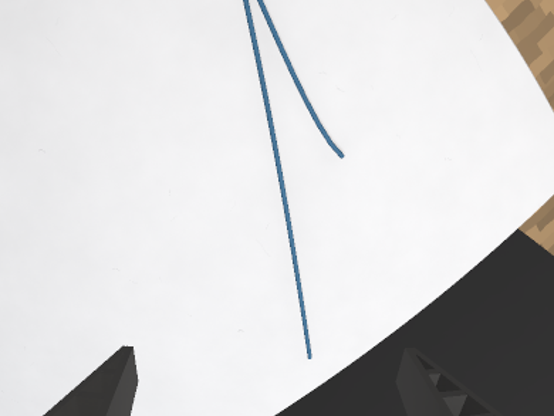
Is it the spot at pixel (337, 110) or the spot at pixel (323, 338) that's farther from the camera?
The spot at pixel (323, 338).
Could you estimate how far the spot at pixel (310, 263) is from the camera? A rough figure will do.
~39 cm.
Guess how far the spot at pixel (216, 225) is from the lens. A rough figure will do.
~37 cm.
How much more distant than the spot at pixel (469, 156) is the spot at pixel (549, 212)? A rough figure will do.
~88 cm.
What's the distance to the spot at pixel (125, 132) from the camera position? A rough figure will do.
~34 cm.
